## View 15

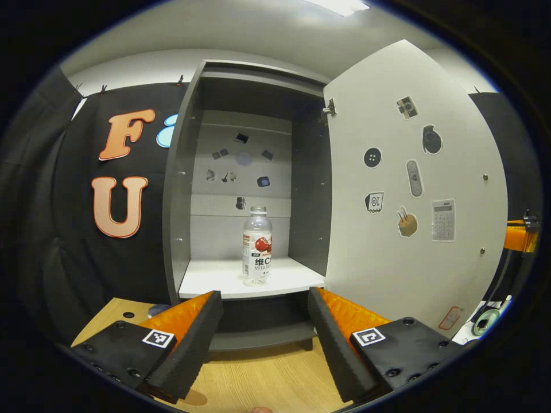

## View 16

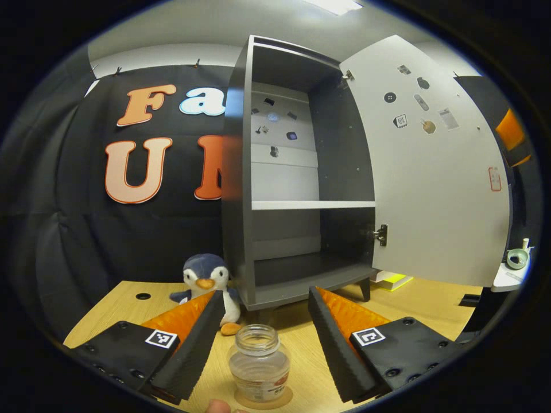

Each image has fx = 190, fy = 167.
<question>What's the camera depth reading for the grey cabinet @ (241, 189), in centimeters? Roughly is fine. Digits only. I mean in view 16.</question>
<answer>28</answer>
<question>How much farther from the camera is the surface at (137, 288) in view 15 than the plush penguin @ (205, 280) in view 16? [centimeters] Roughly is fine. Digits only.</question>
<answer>27</answer>
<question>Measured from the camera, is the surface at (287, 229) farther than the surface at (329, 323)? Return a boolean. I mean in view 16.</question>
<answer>True</answer>
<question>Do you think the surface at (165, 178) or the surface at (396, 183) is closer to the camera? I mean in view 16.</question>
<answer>surface at (396, 183)</answer>
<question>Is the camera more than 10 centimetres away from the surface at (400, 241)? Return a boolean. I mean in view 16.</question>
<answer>True</answer>
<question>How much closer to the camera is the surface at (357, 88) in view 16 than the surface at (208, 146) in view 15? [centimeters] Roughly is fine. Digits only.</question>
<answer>15</answer>
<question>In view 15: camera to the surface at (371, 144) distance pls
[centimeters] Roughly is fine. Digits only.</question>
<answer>29</answer>
